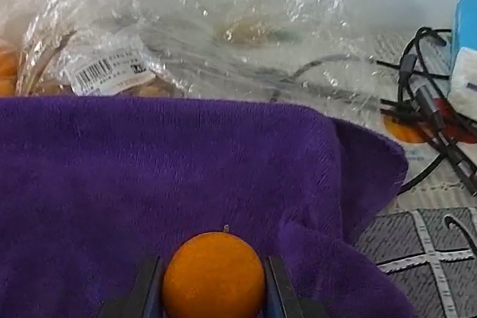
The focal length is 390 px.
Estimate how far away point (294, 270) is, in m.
0.159
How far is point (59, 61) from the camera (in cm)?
23.5
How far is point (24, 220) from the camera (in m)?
0.198
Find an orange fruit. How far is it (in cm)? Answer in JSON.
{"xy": [213, 278], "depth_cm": 10.3}
